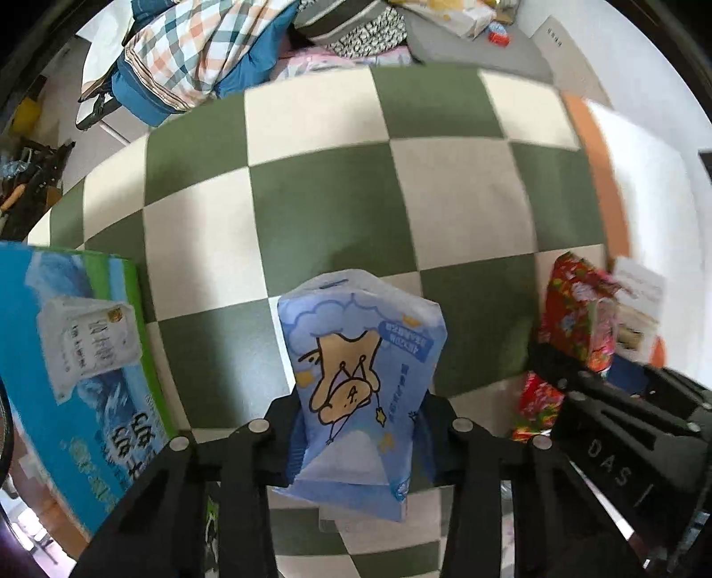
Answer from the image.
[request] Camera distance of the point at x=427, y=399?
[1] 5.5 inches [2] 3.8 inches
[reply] 2
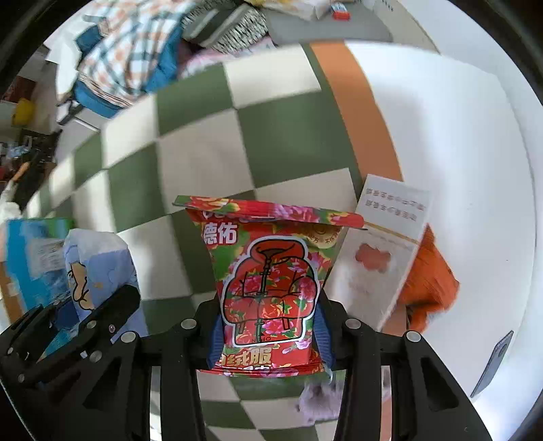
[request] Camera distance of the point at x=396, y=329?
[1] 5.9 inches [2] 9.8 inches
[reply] 1
